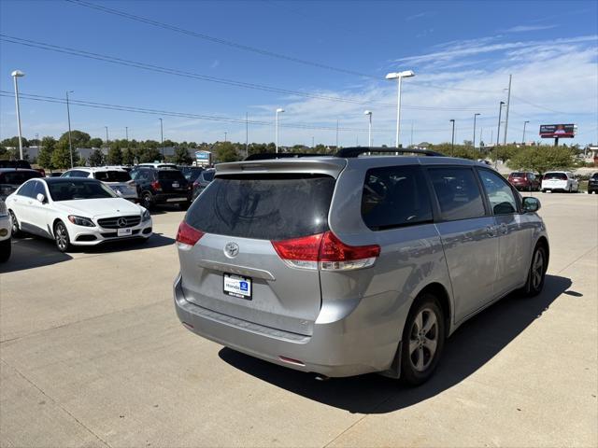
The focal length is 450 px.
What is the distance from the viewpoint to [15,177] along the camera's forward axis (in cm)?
1385

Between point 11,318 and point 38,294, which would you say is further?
point 38,294

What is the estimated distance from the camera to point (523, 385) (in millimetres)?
3609

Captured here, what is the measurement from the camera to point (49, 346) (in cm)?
439

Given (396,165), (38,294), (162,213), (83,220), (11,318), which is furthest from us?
(162,213)

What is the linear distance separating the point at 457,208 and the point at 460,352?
1355mm

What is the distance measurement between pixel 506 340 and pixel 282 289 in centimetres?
275

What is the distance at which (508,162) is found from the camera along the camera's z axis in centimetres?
5859

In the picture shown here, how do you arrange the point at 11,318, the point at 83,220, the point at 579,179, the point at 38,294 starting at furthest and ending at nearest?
the point at 579,179, the point at 83,220, the point at 38,294, the point at 11,318

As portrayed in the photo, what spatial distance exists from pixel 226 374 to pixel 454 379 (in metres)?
1.89

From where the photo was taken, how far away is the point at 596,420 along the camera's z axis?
10.2 ft

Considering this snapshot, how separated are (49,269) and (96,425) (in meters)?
5.47

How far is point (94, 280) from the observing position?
6.92 metres

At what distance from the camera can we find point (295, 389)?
357 cm

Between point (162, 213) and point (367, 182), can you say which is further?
point (162, 213)

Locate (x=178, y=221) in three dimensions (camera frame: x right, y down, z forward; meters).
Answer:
(-3.88, -0.08, 14.62)

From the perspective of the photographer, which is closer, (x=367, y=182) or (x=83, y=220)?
(x=367, y=182)

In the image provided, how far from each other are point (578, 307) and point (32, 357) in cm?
609

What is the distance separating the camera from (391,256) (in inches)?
123

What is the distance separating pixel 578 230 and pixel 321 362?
1272cm

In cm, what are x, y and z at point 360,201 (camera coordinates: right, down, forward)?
(42, -16, 312)

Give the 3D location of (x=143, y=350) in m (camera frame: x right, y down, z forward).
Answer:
(-1.48, 1.20, 4.30)

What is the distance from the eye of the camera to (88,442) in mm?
2873
